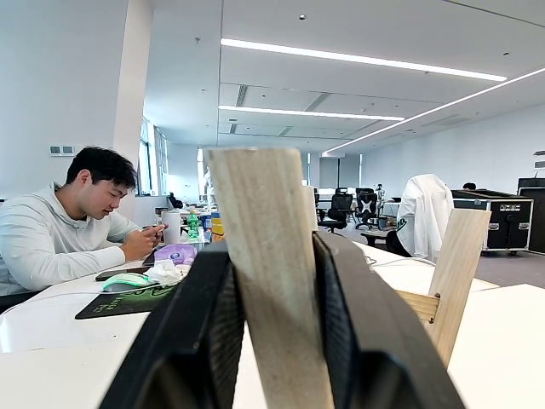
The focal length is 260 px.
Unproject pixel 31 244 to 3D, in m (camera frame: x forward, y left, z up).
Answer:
(0.743, 0.715, -0.062)

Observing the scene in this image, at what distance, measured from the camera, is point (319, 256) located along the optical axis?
0.257 ft

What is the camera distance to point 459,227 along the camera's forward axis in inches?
8.32

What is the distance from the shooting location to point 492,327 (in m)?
0.427

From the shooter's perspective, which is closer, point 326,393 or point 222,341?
point 222,341

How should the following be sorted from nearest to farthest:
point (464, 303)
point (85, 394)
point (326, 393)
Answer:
point (326, 393) < point (464, 303) < point (85, 394)

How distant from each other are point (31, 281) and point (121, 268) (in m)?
0.216

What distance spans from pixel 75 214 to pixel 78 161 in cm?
18.6

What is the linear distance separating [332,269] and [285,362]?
0.036 meters

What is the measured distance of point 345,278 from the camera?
6.6cm

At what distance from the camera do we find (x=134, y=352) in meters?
0.053

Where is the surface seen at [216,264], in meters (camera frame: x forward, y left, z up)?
(0.073, 0.018, -0.012)

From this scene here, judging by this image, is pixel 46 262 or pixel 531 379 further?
pixel 46 262

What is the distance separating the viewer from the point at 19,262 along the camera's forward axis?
2.328 feet

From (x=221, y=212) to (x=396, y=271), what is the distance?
750 mm

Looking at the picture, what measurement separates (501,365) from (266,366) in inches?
16.50

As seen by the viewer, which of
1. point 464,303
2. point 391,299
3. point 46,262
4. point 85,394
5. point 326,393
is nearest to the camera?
point 391,299

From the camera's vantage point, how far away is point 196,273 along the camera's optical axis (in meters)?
0.071

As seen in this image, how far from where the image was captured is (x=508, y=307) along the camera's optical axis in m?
0.491

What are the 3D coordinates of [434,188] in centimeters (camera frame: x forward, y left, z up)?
(186.6, -112.9, 25.0)

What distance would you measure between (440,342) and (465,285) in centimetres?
5.2

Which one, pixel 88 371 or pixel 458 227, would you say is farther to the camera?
pixel 88 371

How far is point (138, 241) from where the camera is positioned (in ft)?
3.152
